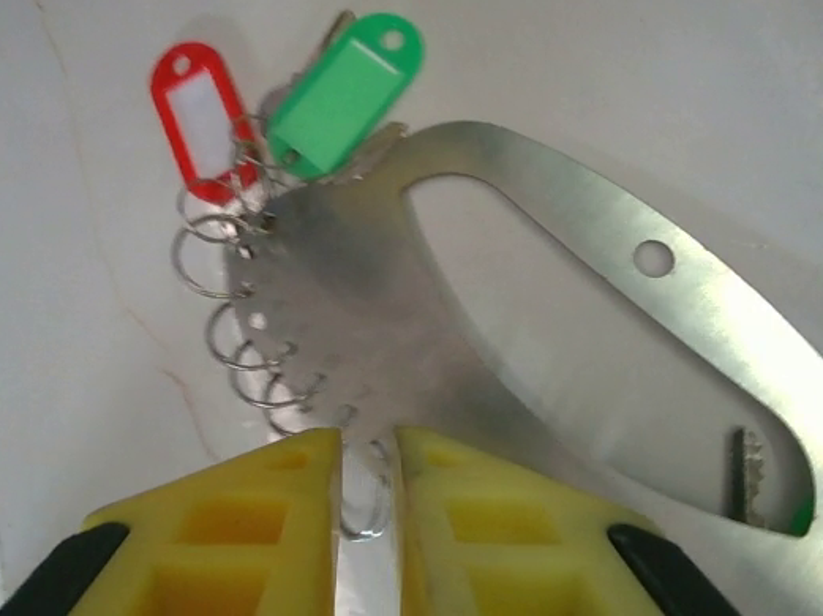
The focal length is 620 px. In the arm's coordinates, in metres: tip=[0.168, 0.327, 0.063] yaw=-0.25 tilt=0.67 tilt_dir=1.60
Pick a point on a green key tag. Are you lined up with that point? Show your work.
Green key tag: pixel (364, 71)
Going straight down, the gripper lands at: (412, 421)
Error right in the image ≈ -0.011 m
Error up in the image ≈ 0.086 m
Image right, in the arm's axes = (cos(yaw), sin(yaw)) = (cos(-0.25), sin(-0.25)) = (0.969, -0.247)
Image up, in the arm's axes = (-sin(yaw), cos(yaw)) = (0.247, 0.969)
Move = error right × image right + error up × image up = -0.011 × (0.969, -0.247) + 0.086 × (0.247, 0.969) = (0.011, 0.086) m
Goal = tip + move = (0.168, 0.327) + (0.011, 0.086) = (0.179, 0.413) m
Length of the move = √(0.011² + 0.086²) = 0.087 m
Lined up (within 0.02 m)? 0.087 ≥ 0.02, so no
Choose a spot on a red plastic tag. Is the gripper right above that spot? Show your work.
Red plastic tag: pixel (195, 95)
Going straight down, the gripper lands at: (412, 421)
Error right in the image ≈ -0.059 m
Error up in the image ≈ 0.085 m
Image right, in the arm's axes = (cos(yaw), sin(yaw)) = (cos(-0.25), sin(-0.25)) = (0.969, -0.247)
Image up, in the arm's axes = (-sin(yaw), cos(yaw)) = (0.247, 0.969)
Move = error right × image right + error up × image up = -0.059 × (0.969, -0.247) + 0.085 × (0.247, 0.969) = (-0.036, 0.097) m
Goal = tip + move = (0.168, 0.327) + (-0.036, 0.097) = (0.132, 0.424) m
Length of the move = √((-0.036)² + 0.097²) = 0.103 m
Lined up (within 0.02 m)? 0.103 ≥ 0.02, so no
